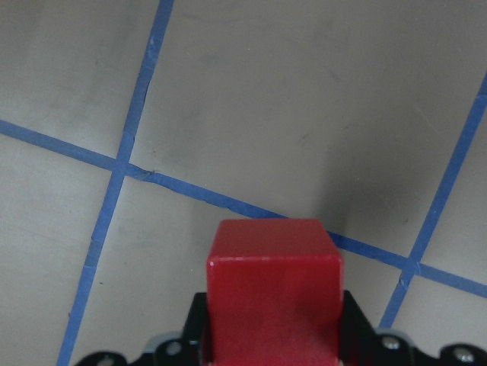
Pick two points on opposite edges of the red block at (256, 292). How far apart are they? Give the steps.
Actual span: about 4.9 cm
Edges: (208, 292), (342, 292)
Span in pixels = 342 - 208 = 134 px
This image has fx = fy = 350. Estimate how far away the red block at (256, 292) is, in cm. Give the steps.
Distance = focal length * actual span / span in pixels = 350 * 4.9 / 134 = 12.8 cm
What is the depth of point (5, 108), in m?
0.262
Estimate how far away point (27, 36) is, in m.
0.254
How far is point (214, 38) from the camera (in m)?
0.252
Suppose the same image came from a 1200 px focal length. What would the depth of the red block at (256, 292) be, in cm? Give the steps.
Distance = focal length * actual span / span in pixels = 1200 * 4.9 / 134 = 43.9 cm
